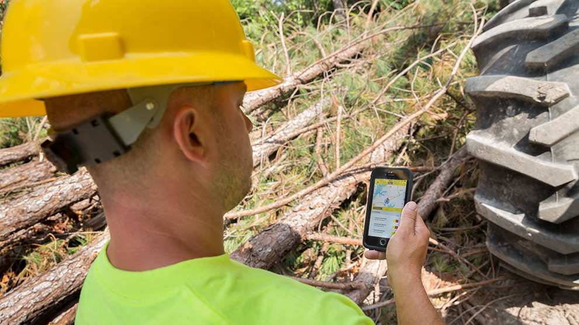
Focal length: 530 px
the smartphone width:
6.1 centimeters.
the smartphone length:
14.7 centimeters.
